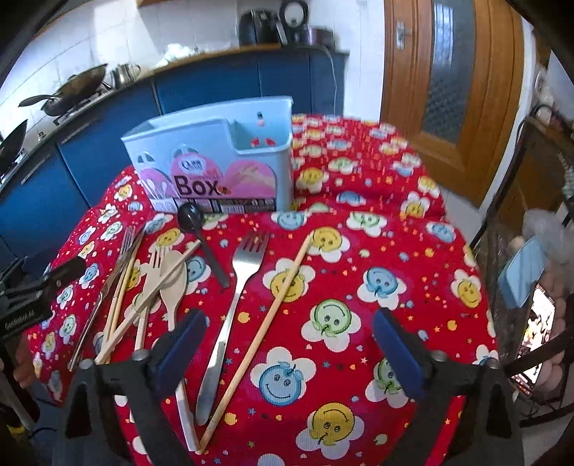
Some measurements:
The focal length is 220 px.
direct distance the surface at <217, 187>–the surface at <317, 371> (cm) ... 18.7
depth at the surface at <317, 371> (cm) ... 12.3
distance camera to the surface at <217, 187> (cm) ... 20.9
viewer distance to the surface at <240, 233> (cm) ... 20.5
